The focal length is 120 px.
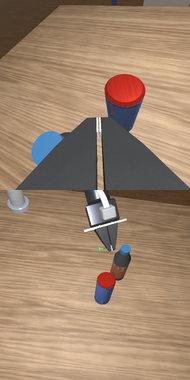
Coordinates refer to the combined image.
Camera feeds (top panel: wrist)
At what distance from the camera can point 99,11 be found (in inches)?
22.27

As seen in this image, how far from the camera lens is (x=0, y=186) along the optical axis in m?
0.234

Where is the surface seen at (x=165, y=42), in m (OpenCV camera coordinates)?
(0.228, -0.170, 0.385)

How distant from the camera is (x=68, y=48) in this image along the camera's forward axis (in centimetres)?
44.8

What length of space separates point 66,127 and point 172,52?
374 mm

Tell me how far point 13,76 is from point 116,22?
44.6 cm

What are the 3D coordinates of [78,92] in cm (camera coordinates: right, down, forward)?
(-4.5, -0.8, 33.0)

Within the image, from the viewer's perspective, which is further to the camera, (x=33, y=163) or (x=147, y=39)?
(x=147, y=39)

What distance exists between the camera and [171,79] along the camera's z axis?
30.8cm

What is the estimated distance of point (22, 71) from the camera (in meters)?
0.415

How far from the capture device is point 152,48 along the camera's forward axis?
1.245 feet

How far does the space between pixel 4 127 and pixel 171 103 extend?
0.413 metres

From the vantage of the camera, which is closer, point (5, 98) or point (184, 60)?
point (184, 60)

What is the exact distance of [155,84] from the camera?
30.6cm

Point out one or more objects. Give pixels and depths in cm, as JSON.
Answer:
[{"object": "can", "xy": [124, 99], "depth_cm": 14.6}]

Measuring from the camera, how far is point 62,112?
11.90 inches

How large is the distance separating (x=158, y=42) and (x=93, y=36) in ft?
0.763

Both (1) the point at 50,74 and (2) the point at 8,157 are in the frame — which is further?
(1) the point at 50,74
